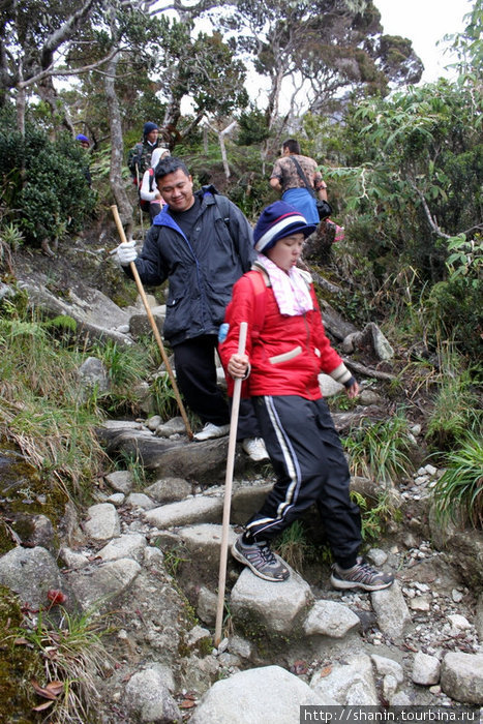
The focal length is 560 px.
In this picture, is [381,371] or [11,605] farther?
[381,371]

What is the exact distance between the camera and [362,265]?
21.7ft

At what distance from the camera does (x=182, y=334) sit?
4.28m

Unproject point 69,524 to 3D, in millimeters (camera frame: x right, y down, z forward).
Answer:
(-1055, 1001, 3453)

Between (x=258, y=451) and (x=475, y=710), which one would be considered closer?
(x=475, y=710)

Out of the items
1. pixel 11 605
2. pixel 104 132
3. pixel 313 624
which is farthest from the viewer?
pixel 104 132

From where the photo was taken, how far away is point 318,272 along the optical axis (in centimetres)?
703

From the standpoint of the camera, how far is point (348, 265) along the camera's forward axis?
6832 millimetres

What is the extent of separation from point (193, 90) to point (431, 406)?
306 inches

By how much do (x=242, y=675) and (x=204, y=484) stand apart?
70.6 inches

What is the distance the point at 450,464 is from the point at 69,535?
262 cm

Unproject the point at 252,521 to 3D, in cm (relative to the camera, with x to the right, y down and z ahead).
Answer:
(7, 94, 331)

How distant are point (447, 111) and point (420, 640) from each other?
14.8 ft

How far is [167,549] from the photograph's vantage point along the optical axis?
11.6 feet

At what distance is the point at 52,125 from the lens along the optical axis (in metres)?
9.27

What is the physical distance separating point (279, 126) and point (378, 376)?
10.7 m

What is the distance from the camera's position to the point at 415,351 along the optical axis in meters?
5.34

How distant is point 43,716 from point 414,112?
5.37 metres

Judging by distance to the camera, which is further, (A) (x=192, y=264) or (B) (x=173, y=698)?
(A) (x=192, y=264)

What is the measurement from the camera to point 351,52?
22.3m

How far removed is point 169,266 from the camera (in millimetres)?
4398

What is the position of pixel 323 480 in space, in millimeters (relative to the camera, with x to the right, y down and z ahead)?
(469, 680, 3229)

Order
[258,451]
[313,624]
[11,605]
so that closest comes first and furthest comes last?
[11,605]
[313,624]
[258,451]
